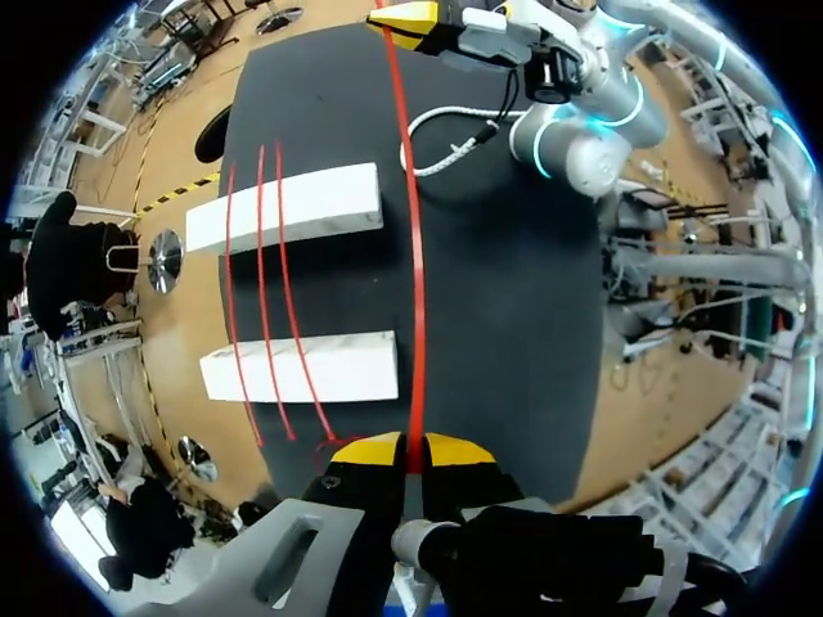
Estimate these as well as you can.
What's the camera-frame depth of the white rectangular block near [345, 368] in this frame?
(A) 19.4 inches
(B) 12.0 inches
B
